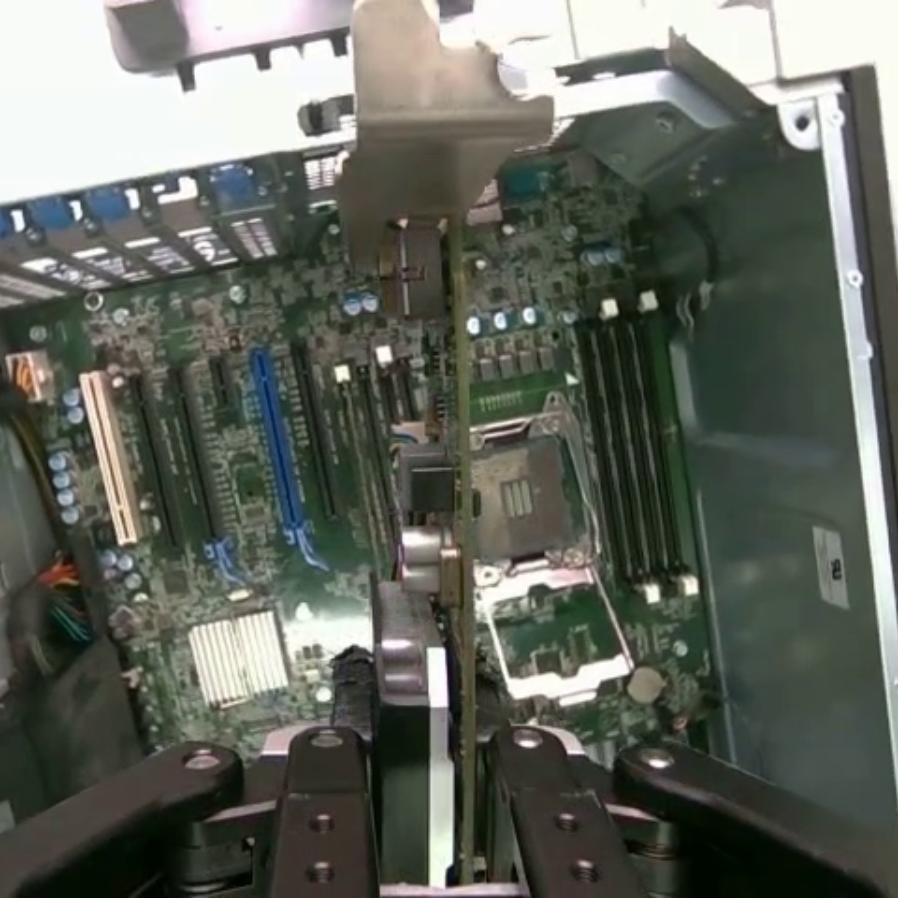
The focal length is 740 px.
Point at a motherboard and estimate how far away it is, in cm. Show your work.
Location: (232, 412)
Edge pixels: (105, 579), (677, 423)
Span in pixels = sqrt((677 - 105)^2 + (579 - 423)^2) = 593 px
True span: about 30.5 cm
Distance = focal length * true span / span in pixels = 740 * 30.5 / 593 = 38.1 cm
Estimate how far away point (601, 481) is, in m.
0.383
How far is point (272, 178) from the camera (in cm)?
25.7
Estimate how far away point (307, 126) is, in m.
0.216
